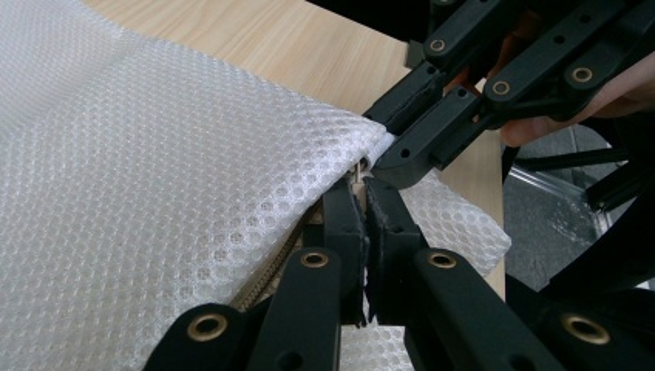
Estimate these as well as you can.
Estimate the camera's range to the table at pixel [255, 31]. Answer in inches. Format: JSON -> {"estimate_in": 10.7}
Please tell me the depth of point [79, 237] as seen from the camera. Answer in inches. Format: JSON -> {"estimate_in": 4.9}
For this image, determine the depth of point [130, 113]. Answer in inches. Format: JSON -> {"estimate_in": 5.8}
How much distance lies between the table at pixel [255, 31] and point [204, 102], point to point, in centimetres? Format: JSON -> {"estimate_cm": 16.0}
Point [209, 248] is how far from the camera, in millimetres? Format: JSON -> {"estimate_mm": 106}
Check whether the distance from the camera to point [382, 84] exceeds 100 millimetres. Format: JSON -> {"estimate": true}
